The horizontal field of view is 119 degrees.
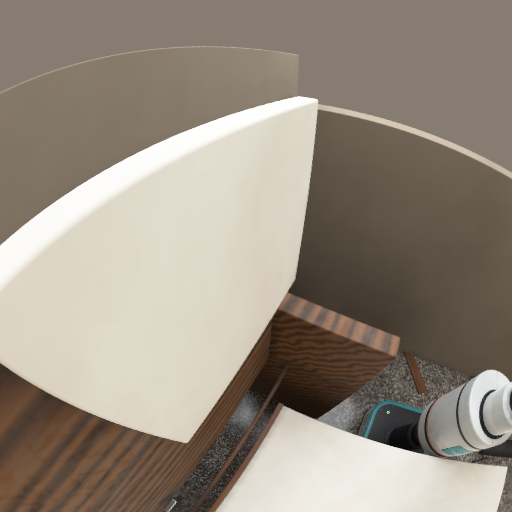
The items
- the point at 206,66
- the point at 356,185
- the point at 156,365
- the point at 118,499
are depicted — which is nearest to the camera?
the point at 156,365

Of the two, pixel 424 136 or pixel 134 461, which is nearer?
pixel 134 461

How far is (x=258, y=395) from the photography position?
141.8 cm

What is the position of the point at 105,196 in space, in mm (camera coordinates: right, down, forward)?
(-80, -32, 112)

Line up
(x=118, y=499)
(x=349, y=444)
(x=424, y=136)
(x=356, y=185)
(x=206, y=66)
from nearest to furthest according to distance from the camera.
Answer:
1. (x=118, y=499)
2. (x=206, y=66)
3. (x=349, y=444)
4. (x=424, y=136)
5. (x=356, y=185)

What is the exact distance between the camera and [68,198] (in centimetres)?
11.1

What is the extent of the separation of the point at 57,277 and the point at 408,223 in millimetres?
1248

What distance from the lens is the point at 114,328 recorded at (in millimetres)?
144

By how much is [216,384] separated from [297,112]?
439mm

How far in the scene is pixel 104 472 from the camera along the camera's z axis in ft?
0.64

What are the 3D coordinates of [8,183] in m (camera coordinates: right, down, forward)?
(-0.412, -0.121, 0.249)

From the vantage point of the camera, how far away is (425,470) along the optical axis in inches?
19.91

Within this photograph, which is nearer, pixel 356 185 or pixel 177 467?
pixel 177 467

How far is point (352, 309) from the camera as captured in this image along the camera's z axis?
1577 mm

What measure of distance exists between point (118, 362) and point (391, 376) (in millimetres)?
1858

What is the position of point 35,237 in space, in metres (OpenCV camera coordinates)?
(-0.108, -0.009, 0.087)

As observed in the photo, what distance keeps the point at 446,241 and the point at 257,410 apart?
1.44m

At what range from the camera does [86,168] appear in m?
0.39

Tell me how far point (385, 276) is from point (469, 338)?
0.83 metres

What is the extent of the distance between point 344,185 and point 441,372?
165.0 centimetres

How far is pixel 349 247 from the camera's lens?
4.231 ft

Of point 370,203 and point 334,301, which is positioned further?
point 334,301

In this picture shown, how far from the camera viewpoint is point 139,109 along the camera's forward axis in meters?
0.44
